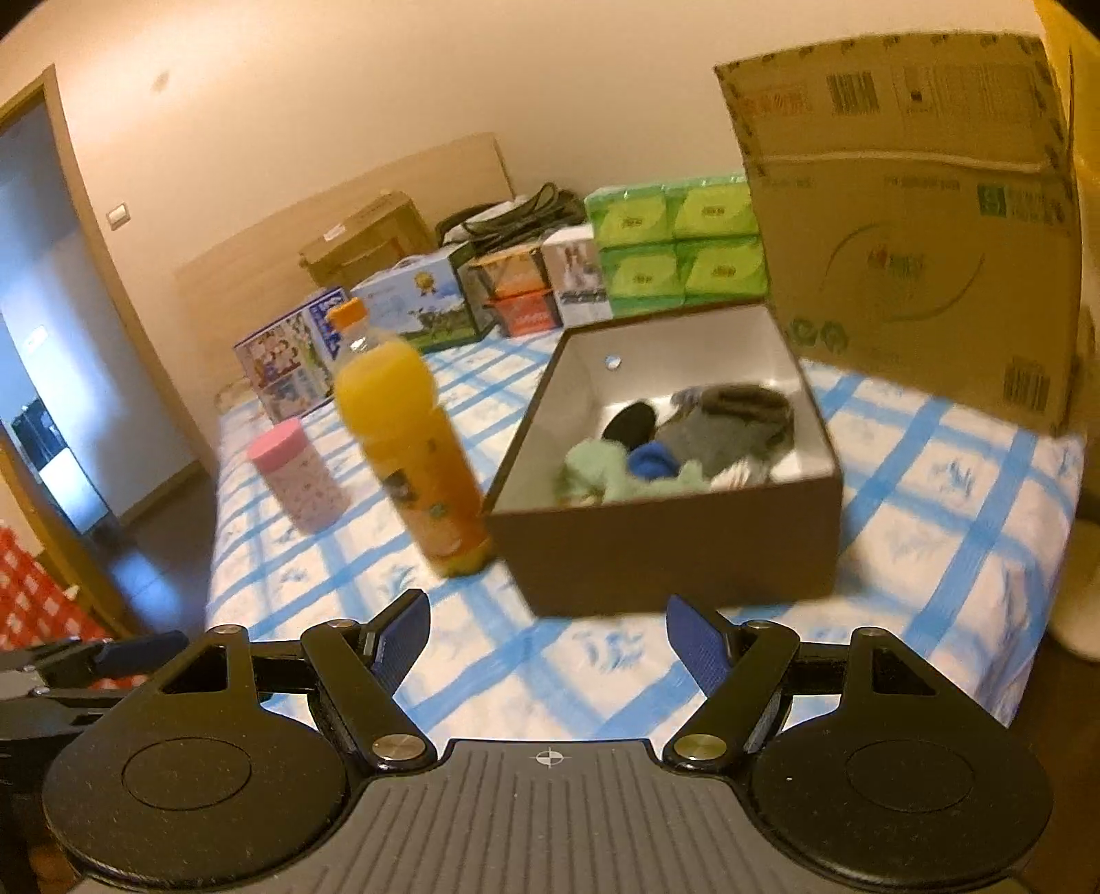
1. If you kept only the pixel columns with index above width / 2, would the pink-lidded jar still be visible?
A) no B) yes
A
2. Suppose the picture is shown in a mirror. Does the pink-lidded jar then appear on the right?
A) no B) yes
B
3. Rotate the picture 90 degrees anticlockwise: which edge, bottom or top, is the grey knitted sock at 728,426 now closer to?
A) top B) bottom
A
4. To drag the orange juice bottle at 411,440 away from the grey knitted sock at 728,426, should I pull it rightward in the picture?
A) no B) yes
A
